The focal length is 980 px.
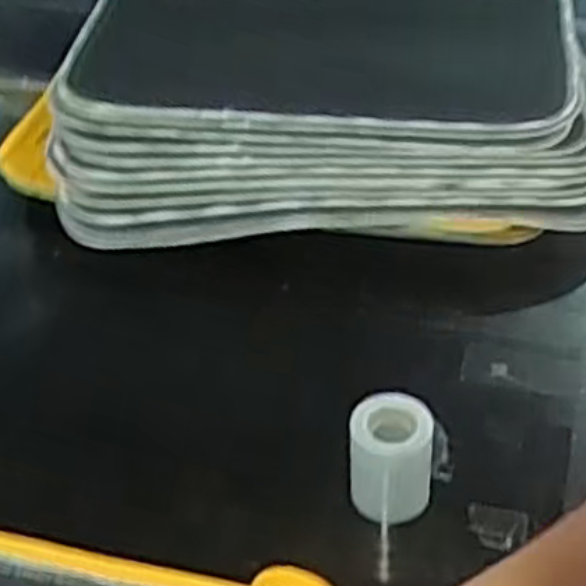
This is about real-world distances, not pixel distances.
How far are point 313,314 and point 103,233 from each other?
0.207 meters

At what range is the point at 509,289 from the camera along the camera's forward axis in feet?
2.723

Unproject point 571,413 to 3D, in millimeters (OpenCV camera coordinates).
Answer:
(203, 88, 710)

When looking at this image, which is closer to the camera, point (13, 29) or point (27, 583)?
point (27, 583)

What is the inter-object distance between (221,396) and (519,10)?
532mm

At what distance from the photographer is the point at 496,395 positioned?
729 mm

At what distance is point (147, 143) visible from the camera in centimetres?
90.2

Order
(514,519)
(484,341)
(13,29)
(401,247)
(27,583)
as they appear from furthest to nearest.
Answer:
(13,29), (401,247), (484,341), (514,519), (27,583)

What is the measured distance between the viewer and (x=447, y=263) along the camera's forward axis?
856 mm

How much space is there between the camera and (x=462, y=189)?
84.0 centimetres

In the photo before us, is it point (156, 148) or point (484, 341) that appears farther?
point (156, 148)

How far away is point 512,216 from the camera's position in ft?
2.750

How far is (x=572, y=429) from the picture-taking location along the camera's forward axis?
0.701 m

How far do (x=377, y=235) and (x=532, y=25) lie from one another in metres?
0.325

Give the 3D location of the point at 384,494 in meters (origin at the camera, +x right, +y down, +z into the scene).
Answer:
(0.058, 0.126, 0.618)

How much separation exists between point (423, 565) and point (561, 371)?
205mm

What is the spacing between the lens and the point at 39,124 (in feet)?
3.111

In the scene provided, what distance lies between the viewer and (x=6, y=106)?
116.5cm

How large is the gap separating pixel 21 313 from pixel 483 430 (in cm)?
39.3

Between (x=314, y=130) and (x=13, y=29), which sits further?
(x=13, y=29)

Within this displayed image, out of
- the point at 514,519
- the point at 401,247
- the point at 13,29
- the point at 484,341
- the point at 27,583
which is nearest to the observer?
the point at 27,583

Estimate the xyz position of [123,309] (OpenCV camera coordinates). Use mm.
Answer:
(-138, 13, 803)

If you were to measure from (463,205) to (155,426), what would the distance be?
1.042 feet
